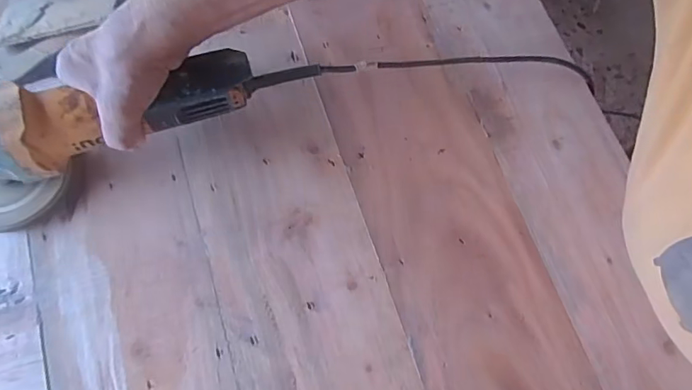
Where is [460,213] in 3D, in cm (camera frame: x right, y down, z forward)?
(11.6, 1.9, 47.3)

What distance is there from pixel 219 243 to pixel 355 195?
0.141 metres

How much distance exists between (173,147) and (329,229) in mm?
179

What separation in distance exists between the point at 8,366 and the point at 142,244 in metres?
0.147

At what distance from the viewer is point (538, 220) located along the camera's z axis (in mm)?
473

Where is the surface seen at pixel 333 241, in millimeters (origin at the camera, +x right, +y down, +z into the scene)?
(-11, 45, 464)

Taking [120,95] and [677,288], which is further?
[120,95]

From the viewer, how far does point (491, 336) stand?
42.8 centimetres

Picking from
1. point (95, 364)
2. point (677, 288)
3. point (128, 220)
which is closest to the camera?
point (677, 288)

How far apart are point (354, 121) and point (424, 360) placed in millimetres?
251

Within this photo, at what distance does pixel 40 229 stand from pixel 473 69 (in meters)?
0.466

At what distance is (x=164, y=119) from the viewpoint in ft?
1.441

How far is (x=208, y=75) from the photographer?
0.433 metres

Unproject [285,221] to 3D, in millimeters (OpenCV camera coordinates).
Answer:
(-59, 27, 473)

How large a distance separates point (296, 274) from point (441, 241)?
0.474ft

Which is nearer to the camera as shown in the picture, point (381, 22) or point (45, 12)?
point (381, 22)

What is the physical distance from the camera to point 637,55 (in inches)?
57.95

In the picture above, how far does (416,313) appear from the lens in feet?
1.437

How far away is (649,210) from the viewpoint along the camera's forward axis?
1.101ft

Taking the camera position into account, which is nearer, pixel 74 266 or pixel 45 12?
pixel 74 266

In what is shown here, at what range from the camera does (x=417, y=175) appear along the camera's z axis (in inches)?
19.25

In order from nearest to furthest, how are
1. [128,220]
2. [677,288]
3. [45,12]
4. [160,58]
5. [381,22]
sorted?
[677,288], [160,58], [128,220], [381,22], [45,12]

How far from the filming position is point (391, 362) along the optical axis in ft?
1.386
